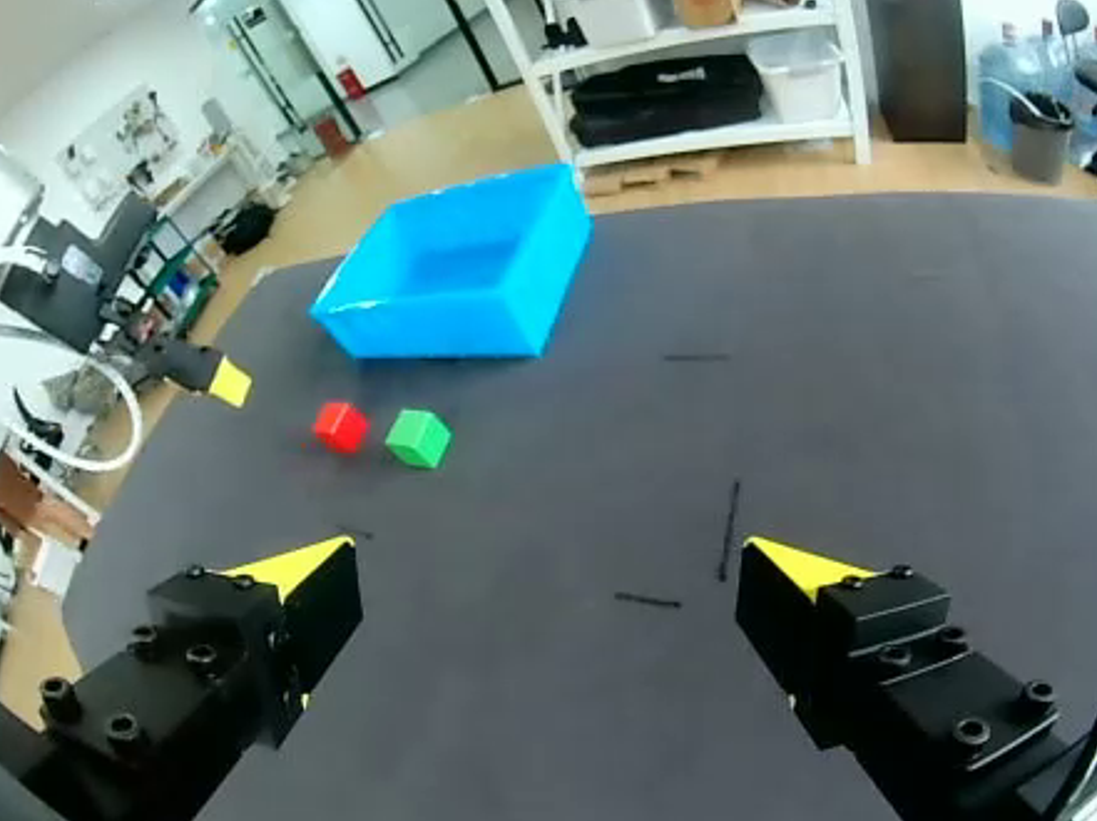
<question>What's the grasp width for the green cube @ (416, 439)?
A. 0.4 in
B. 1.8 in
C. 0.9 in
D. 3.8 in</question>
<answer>B. 1.8 in</answer>
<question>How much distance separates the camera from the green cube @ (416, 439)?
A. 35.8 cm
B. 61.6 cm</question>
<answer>A. 35.8 cm</answer>
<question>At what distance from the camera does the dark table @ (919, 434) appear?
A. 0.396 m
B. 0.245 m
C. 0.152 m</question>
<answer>B. 0.245 m</answer>
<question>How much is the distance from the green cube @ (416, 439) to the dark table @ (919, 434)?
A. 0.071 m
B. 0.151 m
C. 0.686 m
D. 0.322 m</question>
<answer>D. 0.322 m</answer>
